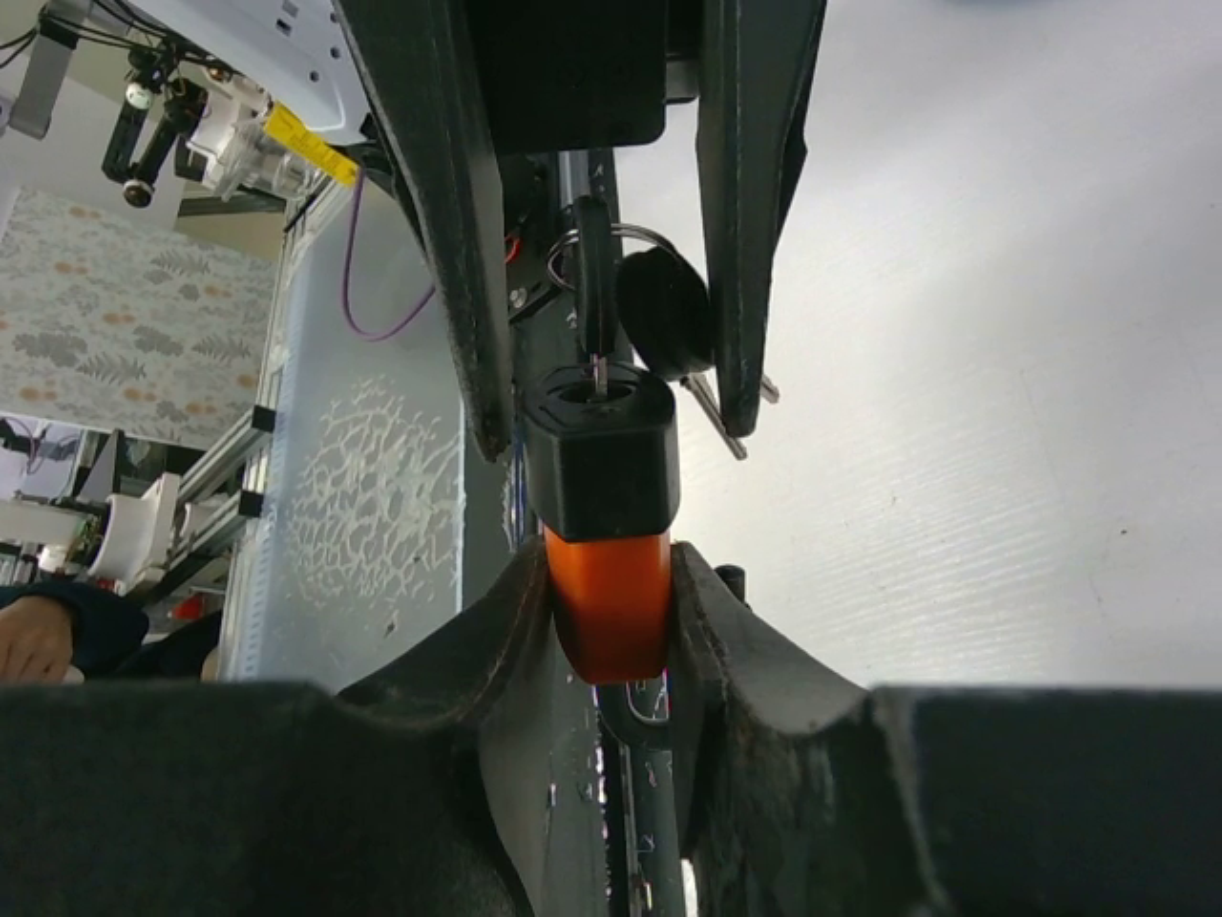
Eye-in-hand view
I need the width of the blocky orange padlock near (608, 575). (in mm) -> 19mm
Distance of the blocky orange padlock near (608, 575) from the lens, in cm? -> 11.4cm
